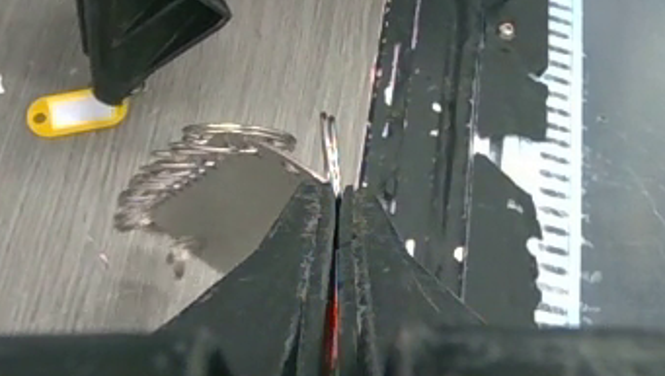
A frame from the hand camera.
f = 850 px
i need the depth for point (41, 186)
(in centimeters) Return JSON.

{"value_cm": 41.0}

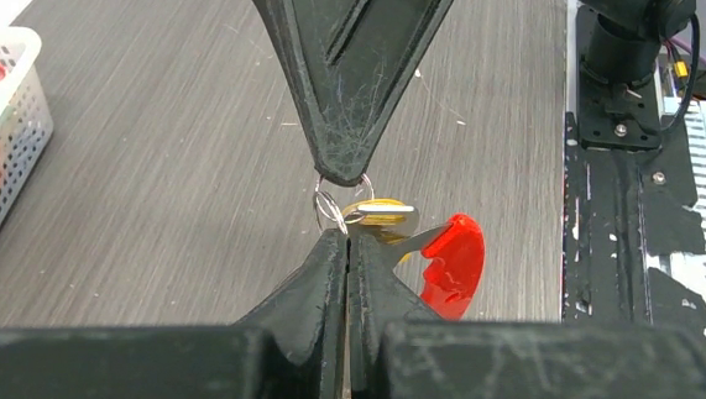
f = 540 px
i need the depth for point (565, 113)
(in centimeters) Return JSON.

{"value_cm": 51.0}

